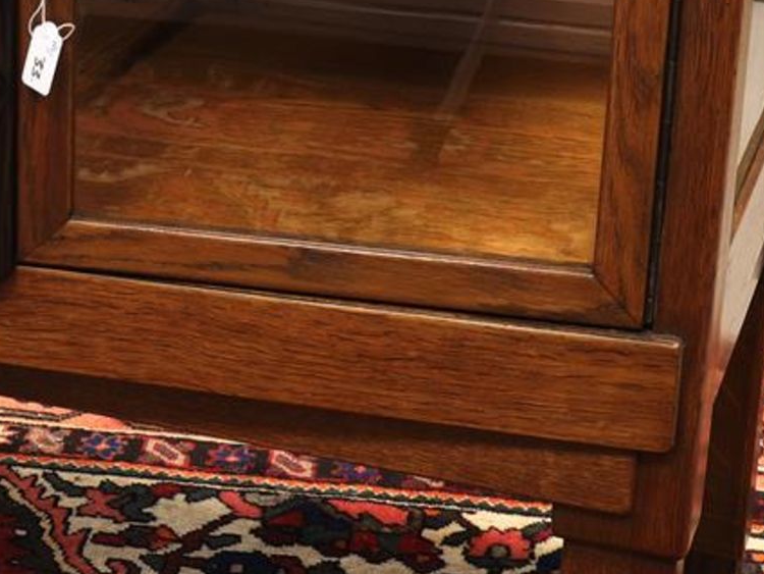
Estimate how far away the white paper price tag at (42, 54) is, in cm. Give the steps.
Edges: (53, 21), (31, 92)
True span ≈ 4.8 cm
Apparent span = √((53 − 31)² + (92 − 21)²) = 74 px
Focal length ≈ 2320 px
Depth = focal length × true span ÷ apparent span = 2320 × 4.8 ÷ 74 = 150.5 cm
